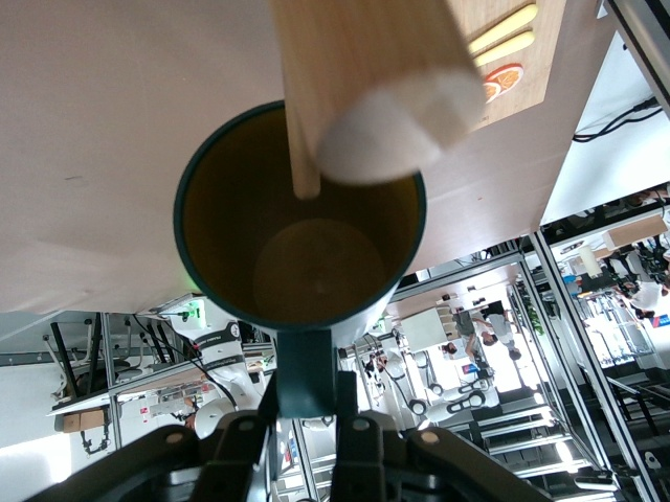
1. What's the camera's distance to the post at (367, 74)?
8.8 centimetres
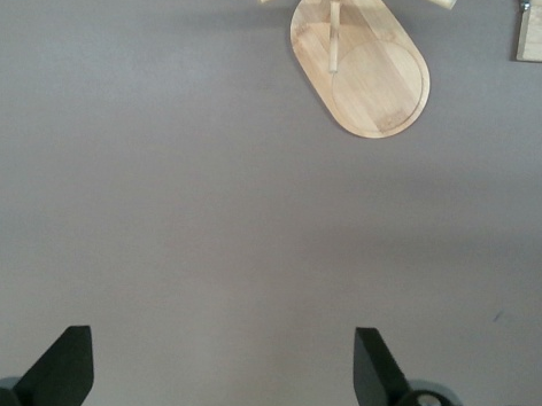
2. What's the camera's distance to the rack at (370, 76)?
58.7 centimetres
